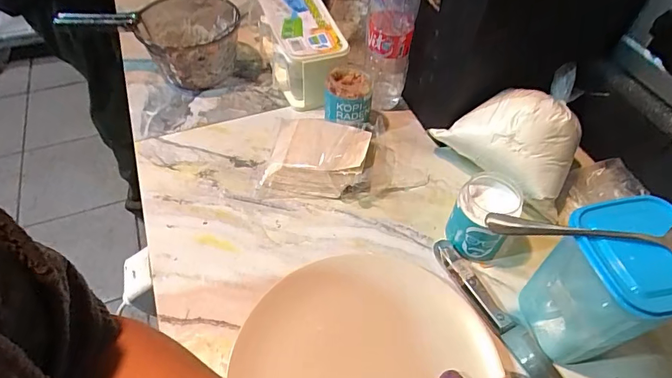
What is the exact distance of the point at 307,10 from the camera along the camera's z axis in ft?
2.09

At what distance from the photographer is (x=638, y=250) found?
0.33m

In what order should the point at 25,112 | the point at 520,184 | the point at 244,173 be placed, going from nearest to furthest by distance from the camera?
the point at 520,184 < the point at 244,173 < the point at 25,112

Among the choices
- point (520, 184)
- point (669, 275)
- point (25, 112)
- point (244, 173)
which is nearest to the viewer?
point (669, 275)

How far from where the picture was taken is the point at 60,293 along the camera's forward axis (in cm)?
27.0

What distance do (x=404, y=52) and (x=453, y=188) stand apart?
19.2 centimetres

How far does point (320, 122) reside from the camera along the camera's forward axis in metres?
0.58

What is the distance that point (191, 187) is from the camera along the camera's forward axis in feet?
1.78

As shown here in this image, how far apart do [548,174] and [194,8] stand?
0.59 metres

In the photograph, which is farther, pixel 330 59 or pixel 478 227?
pixel 330 59

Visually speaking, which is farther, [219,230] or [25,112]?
[25,112]

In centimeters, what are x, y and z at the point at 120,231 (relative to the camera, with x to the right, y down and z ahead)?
(-82.6, 16.3, 163.4)

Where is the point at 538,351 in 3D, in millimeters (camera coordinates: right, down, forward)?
(204, 163, 428)

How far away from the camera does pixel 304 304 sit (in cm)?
48.4

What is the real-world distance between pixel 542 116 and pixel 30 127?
217.4 centimetres

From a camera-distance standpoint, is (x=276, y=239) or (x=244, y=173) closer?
(x=276, y=239)

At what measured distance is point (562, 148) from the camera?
489mm

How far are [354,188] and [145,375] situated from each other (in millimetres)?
311

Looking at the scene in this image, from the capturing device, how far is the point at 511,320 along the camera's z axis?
0.44 metres

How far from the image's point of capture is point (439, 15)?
0.52 metres

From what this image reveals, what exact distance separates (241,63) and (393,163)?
1.050ft

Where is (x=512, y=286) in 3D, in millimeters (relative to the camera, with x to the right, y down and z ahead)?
(196, 108, 474)

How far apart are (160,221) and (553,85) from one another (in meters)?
0.52
